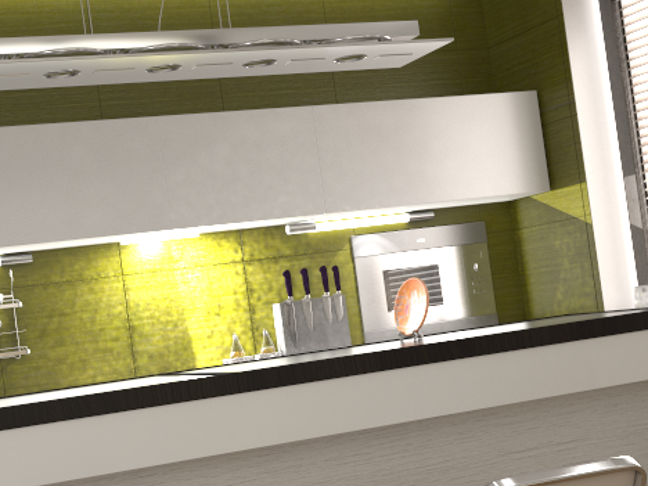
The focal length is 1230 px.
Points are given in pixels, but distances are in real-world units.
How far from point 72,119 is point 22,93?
218mm

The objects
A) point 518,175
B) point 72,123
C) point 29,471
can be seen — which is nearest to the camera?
point 29,471

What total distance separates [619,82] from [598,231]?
2.00ft

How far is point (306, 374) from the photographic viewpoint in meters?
3.14

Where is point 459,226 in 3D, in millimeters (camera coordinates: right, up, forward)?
(591, 71, 5480)

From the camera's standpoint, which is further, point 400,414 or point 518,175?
point 518,175

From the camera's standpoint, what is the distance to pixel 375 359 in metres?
3.22

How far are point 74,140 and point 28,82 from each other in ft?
3.70

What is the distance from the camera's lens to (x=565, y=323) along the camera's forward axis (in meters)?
3.48

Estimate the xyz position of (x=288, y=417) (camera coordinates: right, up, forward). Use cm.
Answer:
(-9, -44, 311)

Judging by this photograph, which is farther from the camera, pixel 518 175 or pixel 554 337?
pixel 518 175

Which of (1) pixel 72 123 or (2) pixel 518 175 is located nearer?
(1) pixel 72 123

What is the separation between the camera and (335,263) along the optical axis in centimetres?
523

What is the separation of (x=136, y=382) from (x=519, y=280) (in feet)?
8.81

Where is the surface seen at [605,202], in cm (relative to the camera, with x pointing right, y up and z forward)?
(115, 16, 515)

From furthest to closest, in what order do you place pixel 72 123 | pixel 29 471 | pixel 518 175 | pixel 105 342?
1. pixel 518 175
2. pixel 105 342
3. pixel 72 123
4. pixel 29 471

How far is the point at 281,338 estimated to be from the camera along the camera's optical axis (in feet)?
16.2

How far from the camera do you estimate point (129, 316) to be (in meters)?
4.83

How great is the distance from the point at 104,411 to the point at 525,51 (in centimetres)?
311

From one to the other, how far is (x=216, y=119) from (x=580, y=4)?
1623 mm

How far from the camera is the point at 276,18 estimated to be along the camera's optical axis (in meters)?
5.23

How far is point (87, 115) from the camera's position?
4.84 m

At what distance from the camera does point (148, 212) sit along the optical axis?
179 inches
